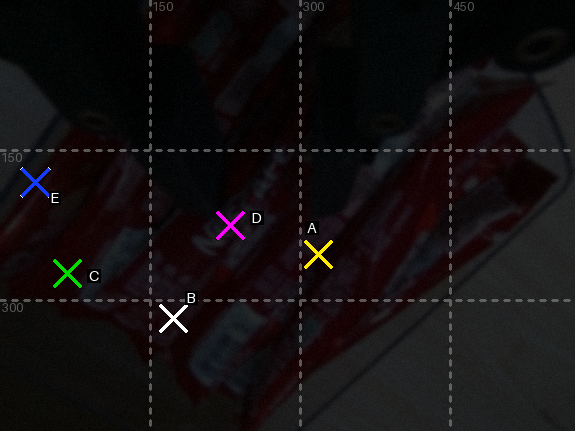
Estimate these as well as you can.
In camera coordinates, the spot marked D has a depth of 103 mm.
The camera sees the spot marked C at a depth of 120 mm.
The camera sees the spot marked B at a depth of 135 mm.
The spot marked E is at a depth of 103 mm.
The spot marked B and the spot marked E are 60 mm apart.
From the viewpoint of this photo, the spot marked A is 126 mm away.
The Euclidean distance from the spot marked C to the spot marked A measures 77 mm.
